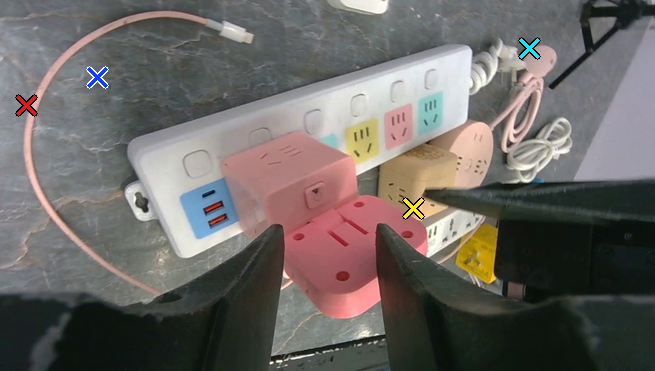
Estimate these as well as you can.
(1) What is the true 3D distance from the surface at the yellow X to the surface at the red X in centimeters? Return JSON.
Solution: {"estimate_cm": 27.7}
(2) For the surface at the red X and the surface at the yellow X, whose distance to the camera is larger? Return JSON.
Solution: {"estimate": "surface at the yellow X"}
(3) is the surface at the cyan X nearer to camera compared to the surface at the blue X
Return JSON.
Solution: {"estimate": false}
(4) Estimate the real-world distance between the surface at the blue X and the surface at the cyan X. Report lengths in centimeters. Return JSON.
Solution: {"estimate_cm": 47.9}
